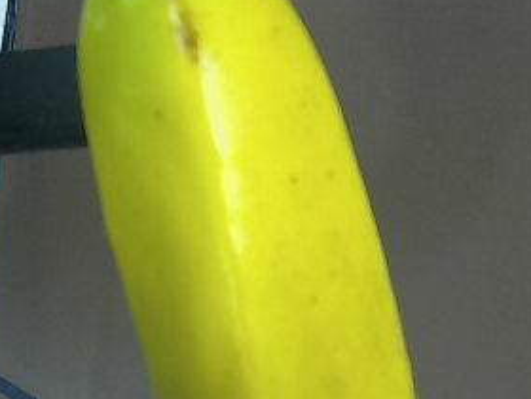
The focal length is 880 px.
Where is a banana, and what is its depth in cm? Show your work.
Pixel: (230, 183)
Edge pixels: (118, 262), (367, 195)
Size in pixels = √((367 - 118)² + (262 - 195)²) = 258 px
Actual size ≈ 4.1 cm
Depth = focal length × actual size / size in pixels = 880 × 4.1 / 258 = 14.0 cm
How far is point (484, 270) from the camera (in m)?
0.35
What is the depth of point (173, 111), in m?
0.13
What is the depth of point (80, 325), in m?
0.52
